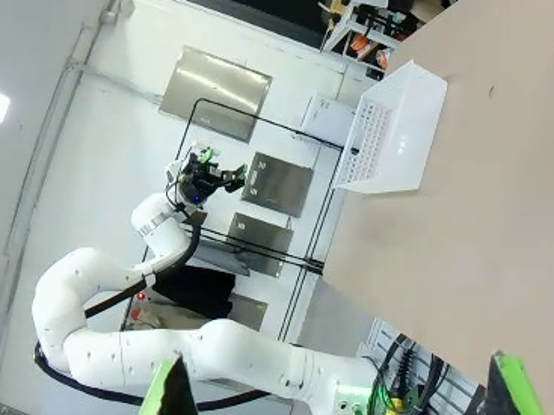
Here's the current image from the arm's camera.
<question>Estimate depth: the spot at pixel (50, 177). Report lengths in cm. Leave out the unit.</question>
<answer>431.1</answer>
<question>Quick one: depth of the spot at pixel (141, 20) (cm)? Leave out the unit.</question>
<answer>438.3</answer>
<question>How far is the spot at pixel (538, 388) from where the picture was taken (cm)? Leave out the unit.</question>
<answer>42.9</answer>
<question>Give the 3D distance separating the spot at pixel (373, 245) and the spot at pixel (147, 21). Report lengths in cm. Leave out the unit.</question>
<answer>399.0</answer>
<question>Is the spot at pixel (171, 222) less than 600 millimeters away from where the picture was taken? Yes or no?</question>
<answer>no</answer>
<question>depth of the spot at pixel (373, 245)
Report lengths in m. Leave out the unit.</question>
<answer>0.987</answer>
